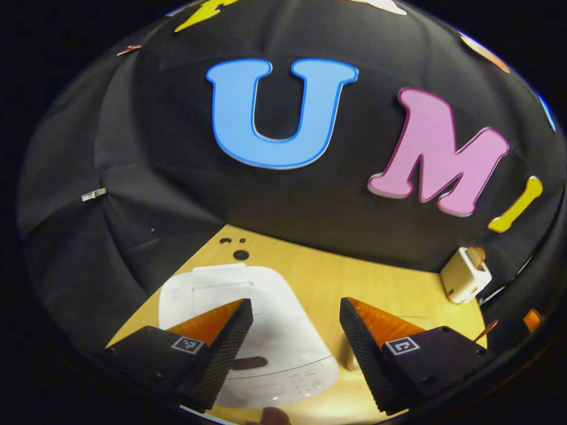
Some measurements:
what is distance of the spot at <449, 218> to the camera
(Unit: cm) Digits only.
41.0
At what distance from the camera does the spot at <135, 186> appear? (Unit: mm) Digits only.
568
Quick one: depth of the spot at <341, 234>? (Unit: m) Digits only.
0.583
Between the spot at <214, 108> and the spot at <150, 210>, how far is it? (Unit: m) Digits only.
0.531
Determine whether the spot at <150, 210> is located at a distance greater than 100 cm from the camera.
No.
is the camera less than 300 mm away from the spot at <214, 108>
No.
